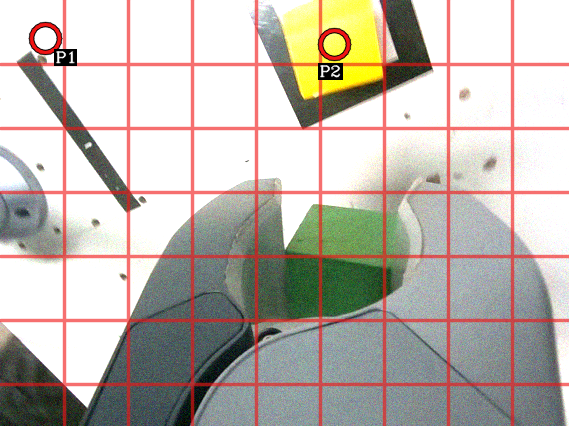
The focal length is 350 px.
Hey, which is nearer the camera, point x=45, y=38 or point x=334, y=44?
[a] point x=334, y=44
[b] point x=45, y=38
a
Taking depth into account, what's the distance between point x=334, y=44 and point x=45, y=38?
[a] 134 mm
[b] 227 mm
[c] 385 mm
b
